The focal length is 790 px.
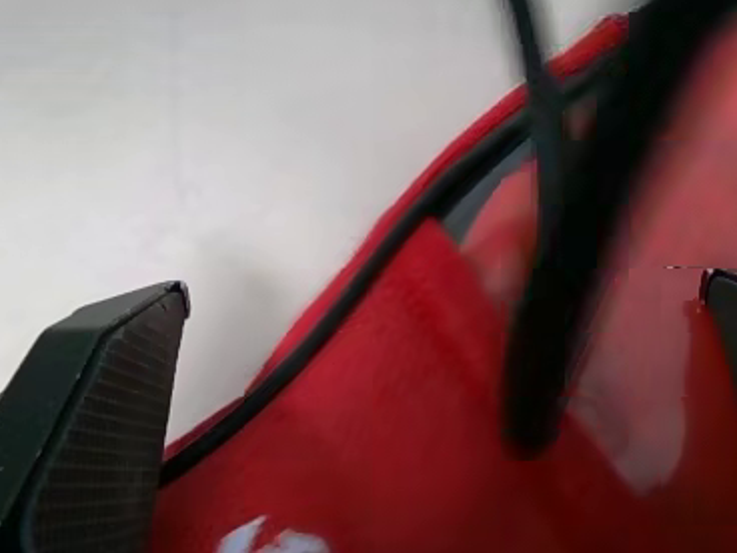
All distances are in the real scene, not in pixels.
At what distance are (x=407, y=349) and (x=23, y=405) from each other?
1.91 inches

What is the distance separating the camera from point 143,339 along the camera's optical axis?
8.4 cm

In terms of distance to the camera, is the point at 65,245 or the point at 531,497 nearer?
the point at 531,497

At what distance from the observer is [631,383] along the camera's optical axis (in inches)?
4.06

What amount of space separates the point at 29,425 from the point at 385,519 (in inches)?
1.73

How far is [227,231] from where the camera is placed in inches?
5.13

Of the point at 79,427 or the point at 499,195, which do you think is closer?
the point at 79,427

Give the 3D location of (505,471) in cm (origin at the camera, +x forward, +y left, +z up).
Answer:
(9.5, -1.6, -2.3)

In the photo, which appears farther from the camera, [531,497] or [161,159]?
[161,159]

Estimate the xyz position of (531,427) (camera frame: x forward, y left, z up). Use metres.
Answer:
(0.096, -0.020, -0.018)

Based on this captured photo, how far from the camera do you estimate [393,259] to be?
0.387 ft

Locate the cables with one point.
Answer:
(549, 133)

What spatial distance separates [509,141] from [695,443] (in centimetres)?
5.2

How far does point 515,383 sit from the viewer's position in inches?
3.86

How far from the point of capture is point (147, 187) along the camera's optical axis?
13.8 centimetres

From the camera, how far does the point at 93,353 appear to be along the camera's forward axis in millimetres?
74

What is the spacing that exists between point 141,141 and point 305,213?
3.7 cm

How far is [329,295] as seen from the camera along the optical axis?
0.119 m
